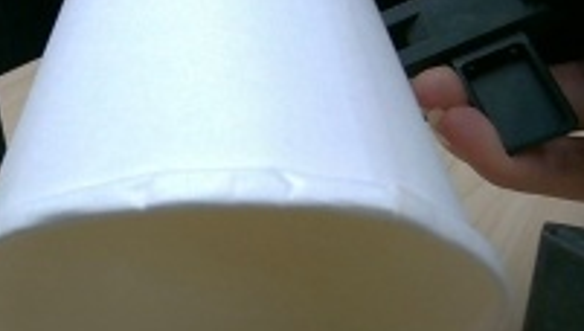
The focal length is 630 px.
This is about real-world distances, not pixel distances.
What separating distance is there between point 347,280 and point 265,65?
0.080 ft

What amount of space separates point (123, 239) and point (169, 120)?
13 mm

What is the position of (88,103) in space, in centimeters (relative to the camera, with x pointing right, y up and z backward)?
(-2.2, 0.7, -6.6)

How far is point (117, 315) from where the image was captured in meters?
0.074

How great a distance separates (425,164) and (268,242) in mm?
20

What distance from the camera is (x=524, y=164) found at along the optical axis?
15.2cm

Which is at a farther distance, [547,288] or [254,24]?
[547,288]

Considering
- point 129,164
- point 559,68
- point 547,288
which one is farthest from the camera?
point 559,68

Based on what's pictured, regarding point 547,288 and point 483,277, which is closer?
point 483,277

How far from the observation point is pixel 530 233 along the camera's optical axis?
274mm

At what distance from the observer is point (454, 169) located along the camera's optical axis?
1.054 ft

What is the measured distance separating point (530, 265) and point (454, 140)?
12.3cm

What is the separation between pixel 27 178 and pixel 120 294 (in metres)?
0.017

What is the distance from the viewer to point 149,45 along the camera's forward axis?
0.070m

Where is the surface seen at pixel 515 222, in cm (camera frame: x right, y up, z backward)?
(9.0, -2.4, -28.2)

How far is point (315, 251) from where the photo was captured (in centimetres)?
6.3

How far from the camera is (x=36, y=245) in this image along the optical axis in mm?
59

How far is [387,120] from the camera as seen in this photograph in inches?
2.80

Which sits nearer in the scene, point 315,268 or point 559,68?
point 315,268

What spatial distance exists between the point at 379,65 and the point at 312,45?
0.010 meters

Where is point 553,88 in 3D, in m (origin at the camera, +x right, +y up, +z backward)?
(0.054, 0.016, -0.147)

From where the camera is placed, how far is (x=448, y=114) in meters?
0.153

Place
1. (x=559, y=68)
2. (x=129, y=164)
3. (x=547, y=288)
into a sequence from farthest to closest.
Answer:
(x=559, y=68)
(x=547, y=288)
(x=129, y=164)
